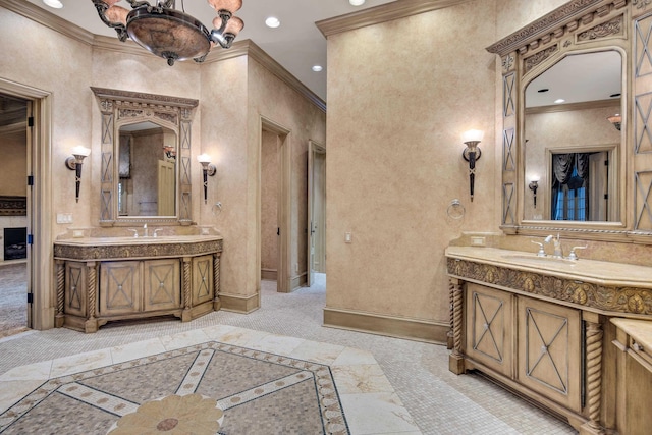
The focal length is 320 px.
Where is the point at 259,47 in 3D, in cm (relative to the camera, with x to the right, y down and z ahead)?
(-91, -233, 440)

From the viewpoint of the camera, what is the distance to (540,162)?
2.82 m

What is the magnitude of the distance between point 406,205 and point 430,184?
12.8 inches

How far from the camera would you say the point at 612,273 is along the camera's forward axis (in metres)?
1.88

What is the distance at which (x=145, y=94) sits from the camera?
14.1 feet

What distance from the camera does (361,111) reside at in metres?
3.73

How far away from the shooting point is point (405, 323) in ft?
11.5

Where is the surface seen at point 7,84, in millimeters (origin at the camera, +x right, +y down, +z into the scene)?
(-3324, -1394, 3357)

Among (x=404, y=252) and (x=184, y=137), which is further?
(x=184, y=137)

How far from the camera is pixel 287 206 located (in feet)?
17.9

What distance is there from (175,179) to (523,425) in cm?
459

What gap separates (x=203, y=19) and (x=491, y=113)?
11.3 ft

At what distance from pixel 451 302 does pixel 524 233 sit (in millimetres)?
898

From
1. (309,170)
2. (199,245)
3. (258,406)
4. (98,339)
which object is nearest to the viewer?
(258,406)

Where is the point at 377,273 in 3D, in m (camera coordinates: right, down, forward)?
(0.59, 0.64, 3.66)

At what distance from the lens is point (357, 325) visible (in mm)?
3729

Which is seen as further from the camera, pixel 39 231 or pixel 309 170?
pixel 309 170

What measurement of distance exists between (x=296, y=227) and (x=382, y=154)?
261cm

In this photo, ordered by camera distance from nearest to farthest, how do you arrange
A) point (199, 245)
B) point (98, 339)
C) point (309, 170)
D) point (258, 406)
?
point (258, 406) < point (98, 339) < point (199, 245) < point (309, 170)

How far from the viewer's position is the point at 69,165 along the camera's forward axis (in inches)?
153

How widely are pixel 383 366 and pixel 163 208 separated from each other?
11.6ft

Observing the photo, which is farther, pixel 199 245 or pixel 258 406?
pixel 199 245

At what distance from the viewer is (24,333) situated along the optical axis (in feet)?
11.8
